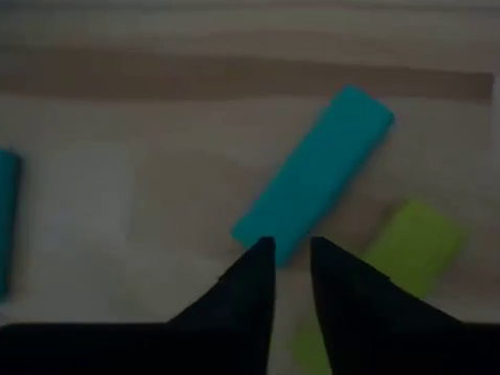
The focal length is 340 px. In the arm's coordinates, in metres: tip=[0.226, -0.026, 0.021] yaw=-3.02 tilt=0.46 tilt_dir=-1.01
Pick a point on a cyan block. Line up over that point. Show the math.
Cyan block: pixel (311, 178)
Going straight down, the gripper lands at: (301, 240)
Error right in the image ~ 0.004 m
Error up in the image ~ 0.025 m
Image right, in the arm's axes = (cos(yaw), sin(yaw)) = (cos(-3.02), sin(-3.02)) = (-0.993, -0.121)
Image up, in the arm's axes = (-sin(yaw), cos(yaw)) = (0.121, -0.993)
Move = error right * image right + error up * image up = 0.004 * (-0.993, -0.121) + 0.025 * (0.121, -0.993) = (-0.001, -0.025) m
New position = tip + move = (0.226, -0.026) + (-0.001, -0.025) = (0.225, -0.051) m
Distance to move = sqrt((-0.001)**2 + (-0.025)**2) = 0.025 m
Lined up before the move (within 0.02 m)? 0.025 >= 0.02, so no
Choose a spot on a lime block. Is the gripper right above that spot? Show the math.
Lime block: pixel (410, 245)
Going straight down, the gripper lands at: (301, 240)
Error right in the image ~ 0.040 m
Error up in the image ~ -0.001 m
Image right, in the arm's axes = (cos(yaw), sin(yaw)) = (cos(-3.02), sin(-3.02)) = (-0.993, -0.121)
Image up, in the arm's axes = (-sin(yaw), cos(yaw)) = (0.121, -0.993)
Move = error right * image right + error up * image up = 0.040 * (-0.993, -0.121) + (-0.001) * (0.121, -0.993) = (-0.040, -0.004) m
New position = tip + move = (0.226, -0.026) + (-0.040, -0.004) = (0.186, -0.030) m
Distance to move = sqrt((-0.040)**2 + (-0.004)**2) = 0.040 m
Lined up (within 0.02 m)? 0.040 >= 0.02, so no
